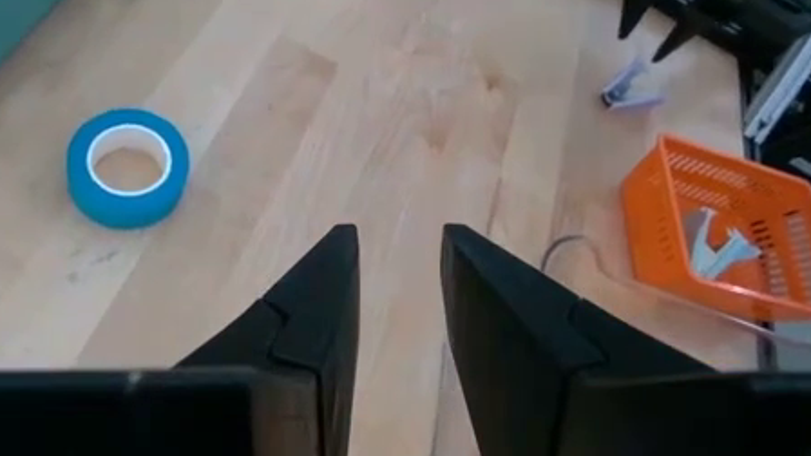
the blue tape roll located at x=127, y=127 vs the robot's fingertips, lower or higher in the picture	higher
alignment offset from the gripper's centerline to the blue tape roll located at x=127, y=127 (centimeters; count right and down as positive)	(-12.9, 4.6)
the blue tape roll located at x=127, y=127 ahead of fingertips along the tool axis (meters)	0.206
